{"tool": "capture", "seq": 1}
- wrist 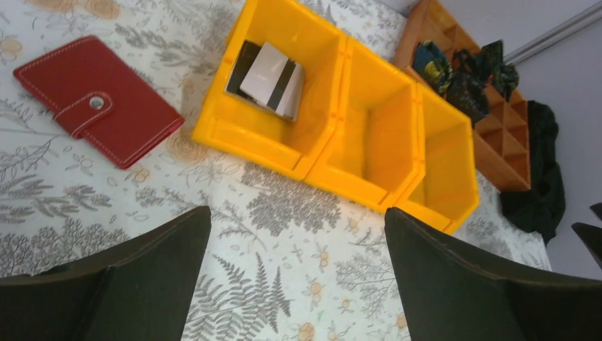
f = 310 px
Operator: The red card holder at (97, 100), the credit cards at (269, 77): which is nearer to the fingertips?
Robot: The red card holder sits closer.
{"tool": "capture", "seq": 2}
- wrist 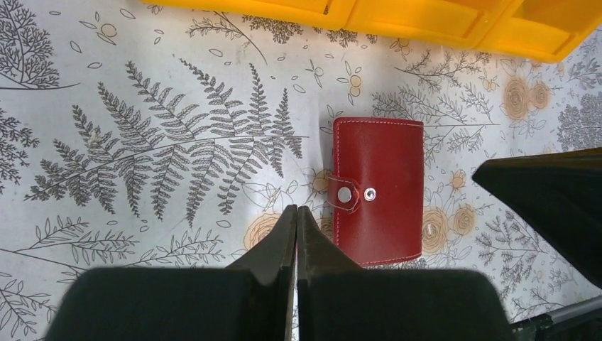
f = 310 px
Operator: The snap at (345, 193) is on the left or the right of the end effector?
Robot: Pretty sure it's right.
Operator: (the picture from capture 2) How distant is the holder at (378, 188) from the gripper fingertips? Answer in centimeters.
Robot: roughly 9 cm
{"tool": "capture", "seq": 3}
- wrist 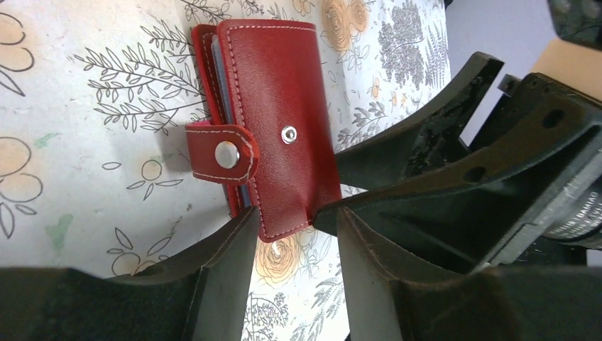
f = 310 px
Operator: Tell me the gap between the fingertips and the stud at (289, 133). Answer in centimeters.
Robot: 4 cm away.
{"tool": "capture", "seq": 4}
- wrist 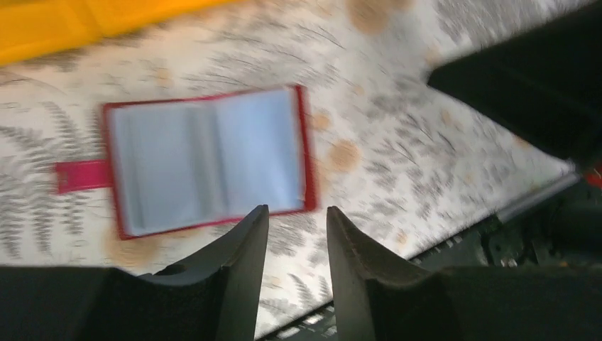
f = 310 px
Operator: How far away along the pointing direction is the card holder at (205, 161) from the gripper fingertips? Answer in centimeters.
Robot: Roughly 8 cm ahead of the tips.
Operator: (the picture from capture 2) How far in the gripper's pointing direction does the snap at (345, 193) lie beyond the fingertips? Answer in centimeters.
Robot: Estimated 4 cm.
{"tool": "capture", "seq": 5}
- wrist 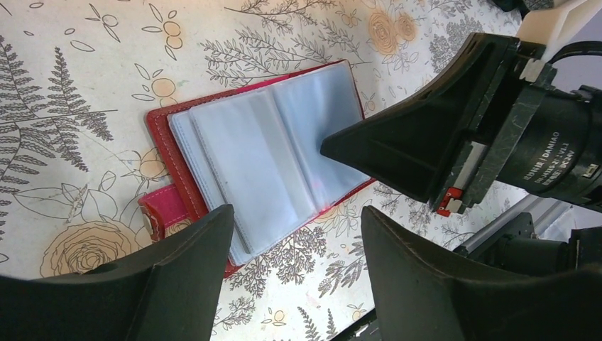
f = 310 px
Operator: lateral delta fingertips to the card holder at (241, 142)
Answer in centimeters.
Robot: Roughly 4 cm left for the card holder at (241, 142).
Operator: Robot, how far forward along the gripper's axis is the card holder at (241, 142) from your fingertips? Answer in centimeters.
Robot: Roughly 5 cm ahead of the tips.
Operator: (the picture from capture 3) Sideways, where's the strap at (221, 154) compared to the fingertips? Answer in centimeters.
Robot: Estimate: 3 cm left.
